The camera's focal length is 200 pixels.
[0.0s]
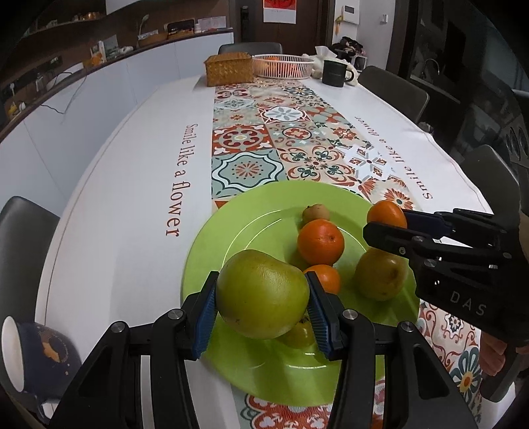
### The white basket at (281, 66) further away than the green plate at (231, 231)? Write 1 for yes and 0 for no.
1

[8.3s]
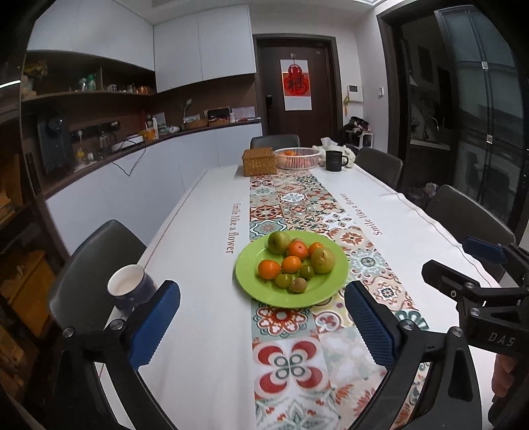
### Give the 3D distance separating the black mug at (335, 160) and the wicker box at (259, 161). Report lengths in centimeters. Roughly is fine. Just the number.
36

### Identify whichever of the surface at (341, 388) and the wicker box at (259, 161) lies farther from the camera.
wicker box at (259, 161)

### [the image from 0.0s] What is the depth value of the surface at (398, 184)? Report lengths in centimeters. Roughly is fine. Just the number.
26

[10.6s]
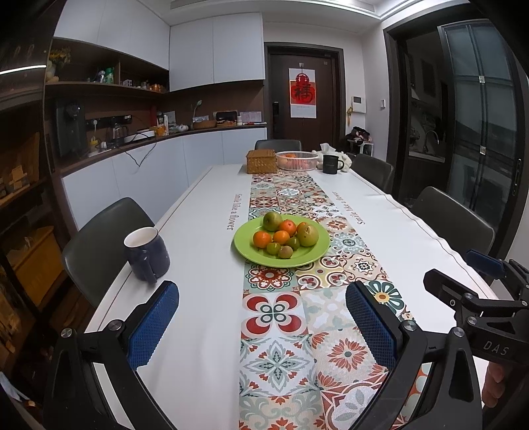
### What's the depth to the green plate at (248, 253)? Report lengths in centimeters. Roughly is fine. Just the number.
41

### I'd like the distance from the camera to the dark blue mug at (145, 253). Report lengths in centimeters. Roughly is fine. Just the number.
33

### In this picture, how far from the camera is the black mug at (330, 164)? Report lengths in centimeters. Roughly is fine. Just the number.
100

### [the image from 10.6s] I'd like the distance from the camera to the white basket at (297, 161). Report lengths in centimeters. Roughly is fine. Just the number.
104

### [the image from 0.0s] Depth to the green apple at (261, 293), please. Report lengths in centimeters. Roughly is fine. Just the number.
9

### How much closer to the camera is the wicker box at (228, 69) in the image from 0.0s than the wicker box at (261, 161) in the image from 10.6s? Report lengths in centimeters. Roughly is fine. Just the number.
51

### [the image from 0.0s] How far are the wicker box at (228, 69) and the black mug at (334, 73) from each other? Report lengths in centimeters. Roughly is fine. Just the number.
36

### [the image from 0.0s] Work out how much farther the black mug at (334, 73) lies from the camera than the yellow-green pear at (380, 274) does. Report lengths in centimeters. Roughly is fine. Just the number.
40

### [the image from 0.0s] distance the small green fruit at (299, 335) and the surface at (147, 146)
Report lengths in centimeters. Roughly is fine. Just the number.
39

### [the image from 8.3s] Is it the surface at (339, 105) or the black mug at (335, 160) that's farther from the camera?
surface at (339, 105)

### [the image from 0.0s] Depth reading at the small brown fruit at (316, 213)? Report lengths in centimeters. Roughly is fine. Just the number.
19

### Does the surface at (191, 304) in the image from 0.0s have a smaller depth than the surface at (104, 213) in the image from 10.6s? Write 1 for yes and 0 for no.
1

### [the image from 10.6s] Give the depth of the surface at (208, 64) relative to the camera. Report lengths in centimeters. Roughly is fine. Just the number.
153

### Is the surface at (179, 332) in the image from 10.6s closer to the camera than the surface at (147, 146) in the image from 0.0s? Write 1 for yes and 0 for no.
1

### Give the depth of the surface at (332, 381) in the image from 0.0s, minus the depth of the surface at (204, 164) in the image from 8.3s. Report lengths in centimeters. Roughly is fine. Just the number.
-184

